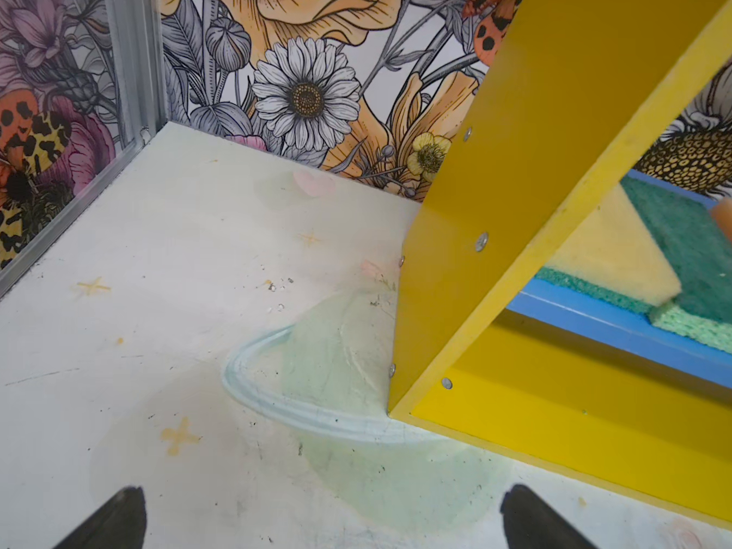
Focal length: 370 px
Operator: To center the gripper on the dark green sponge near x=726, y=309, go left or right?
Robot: right
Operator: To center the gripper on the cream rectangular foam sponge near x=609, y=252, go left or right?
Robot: right
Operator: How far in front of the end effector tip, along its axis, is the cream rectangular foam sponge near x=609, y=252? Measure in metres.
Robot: 0.102
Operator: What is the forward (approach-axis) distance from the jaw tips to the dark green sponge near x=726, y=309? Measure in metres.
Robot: 0.088
